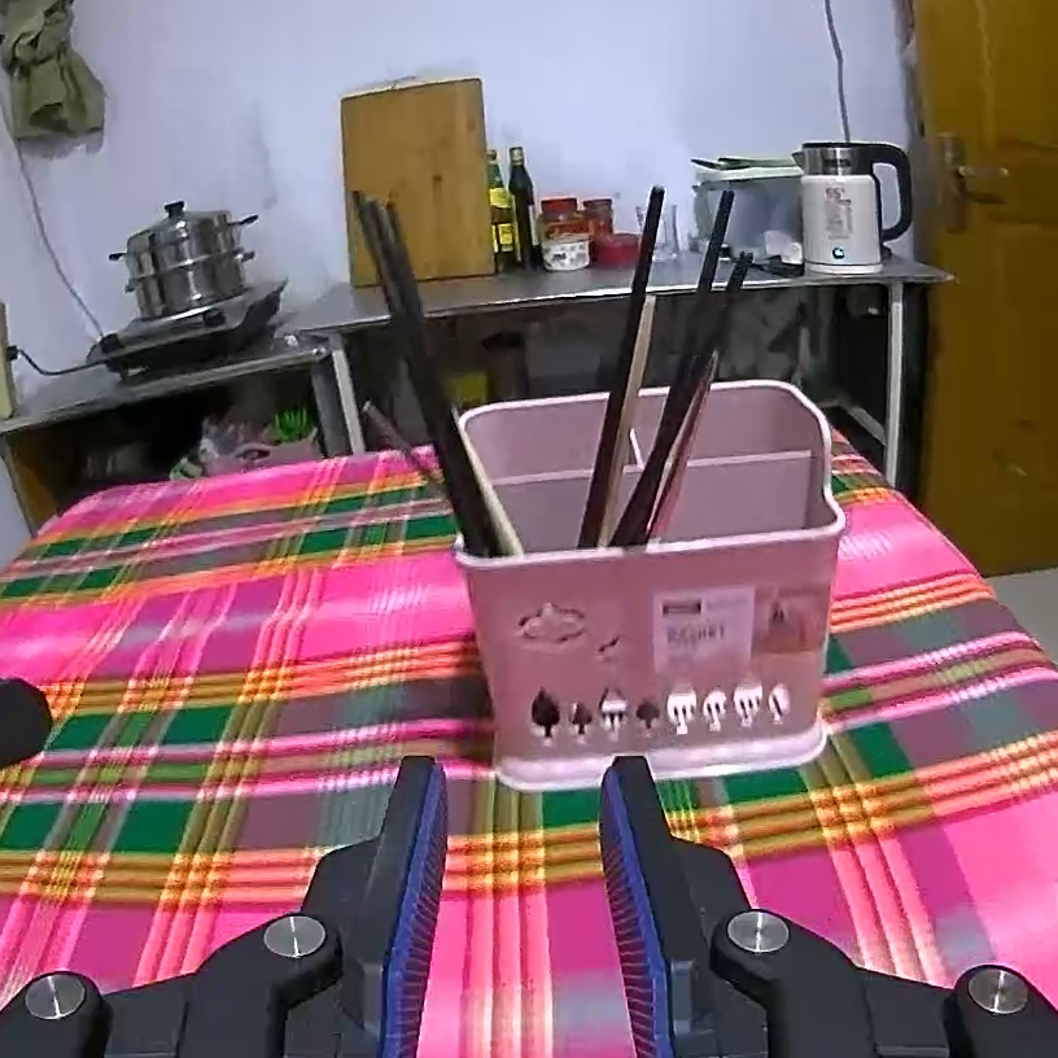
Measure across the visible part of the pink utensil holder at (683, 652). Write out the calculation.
Actual span ≈ 13.7 cm
Opposite edges: (471, 602), (834, 568)
Span in pixels = √((834 - 471)² + (602 - 568)²) = 365 px
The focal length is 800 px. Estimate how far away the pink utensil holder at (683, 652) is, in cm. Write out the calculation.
Depth = focal length × actual span / span in pixels = 800 × 13.7 / 365 = 30.0 cm
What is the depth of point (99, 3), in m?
1.297
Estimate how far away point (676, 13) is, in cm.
137.7
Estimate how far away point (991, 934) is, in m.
0.231
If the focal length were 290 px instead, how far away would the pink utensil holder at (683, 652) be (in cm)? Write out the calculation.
Depth = focal length × actual span / span in pixels = 290 × 13.7 / 365 = 10.9 cm
